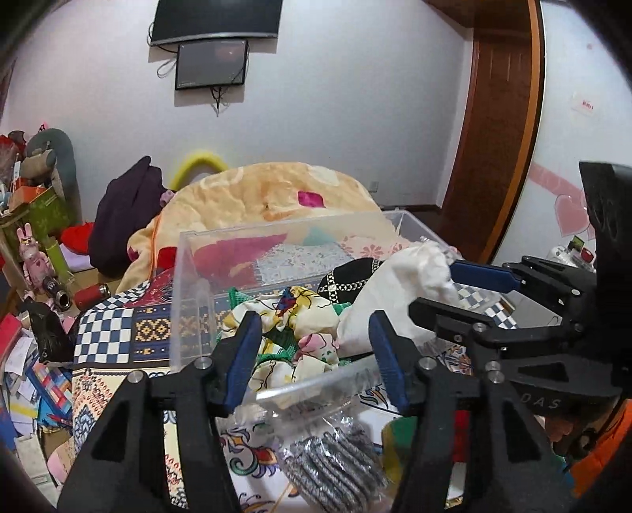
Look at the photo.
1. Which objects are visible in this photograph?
The objects in view include a clear plastic bin holding fabrics, a plastic bag of dark items, a yellow blanket, a pink toy, a wall-mounted screen and black gripper jaws with blue tips.
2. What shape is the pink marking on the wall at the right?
A heart
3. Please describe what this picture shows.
The picture shows a cluttered room in which black gripper jaws with blue tips are positioned before a clear plastic bin of colourful fabrics, with blankets and a wall-mounted screen behind it.
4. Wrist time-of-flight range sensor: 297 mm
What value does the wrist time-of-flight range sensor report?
The wrist time-of-flight range sensor reports 297 mm.
5. Estimate the real-world distance between the point @ (115, 328) and pixel (196, 153). Reply in plain English.
The segment joining the point @ (115, 328) and pixel (196, 153) has a length of 1369 mm.
